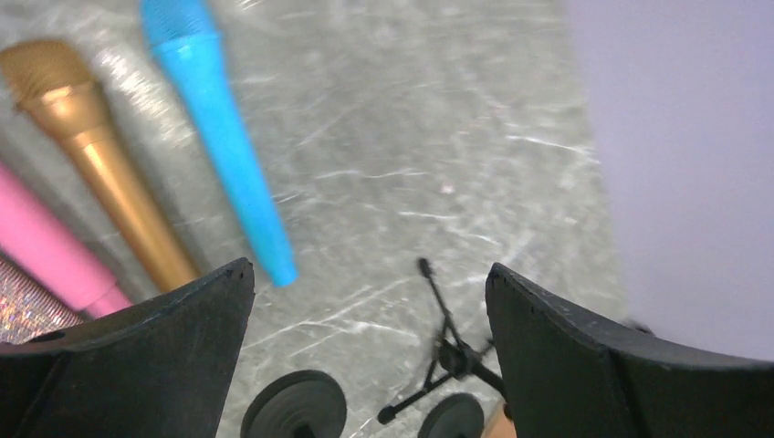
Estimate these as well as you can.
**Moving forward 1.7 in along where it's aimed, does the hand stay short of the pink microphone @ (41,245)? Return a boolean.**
true

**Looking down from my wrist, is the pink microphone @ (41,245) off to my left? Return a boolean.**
true

